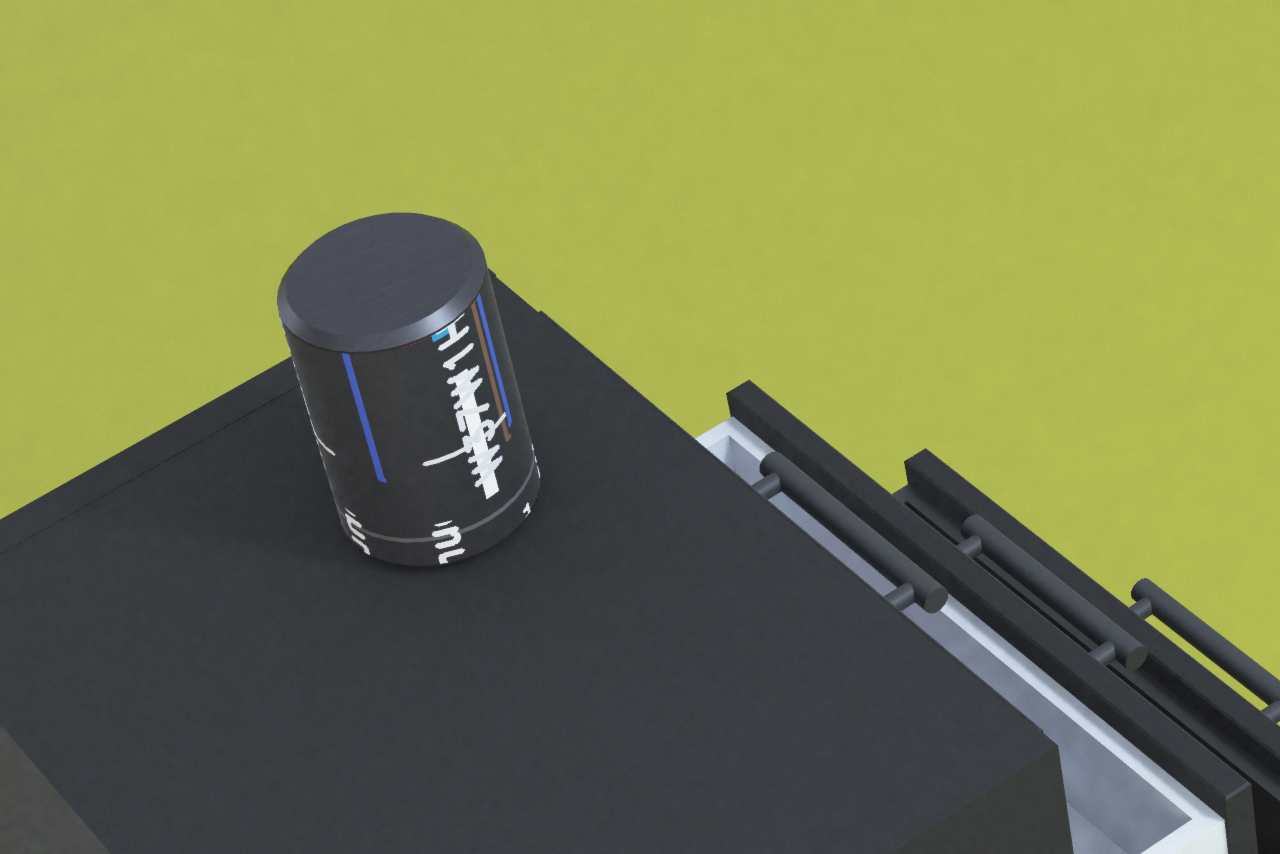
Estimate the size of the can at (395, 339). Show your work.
Real size ≈ 12.7 cm
Opposite edges: (364, 217), (452, 563)
Apparent size = √((452 - 364)² + (563 - 217)²) = 357 px
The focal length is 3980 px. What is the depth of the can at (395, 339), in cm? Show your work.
Depth = focal length × real size / apparent size = 3980 × 12.7 / 357 = 141.6 cm
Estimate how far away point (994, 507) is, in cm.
168.7
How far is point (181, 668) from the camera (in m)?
1.405
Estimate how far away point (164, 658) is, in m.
1.411
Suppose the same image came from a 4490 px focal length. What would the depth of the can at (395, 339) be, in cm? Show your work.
Depth = focal length × real size / apparent size = 4490 × 12.7 / 357 = 159.7 cm
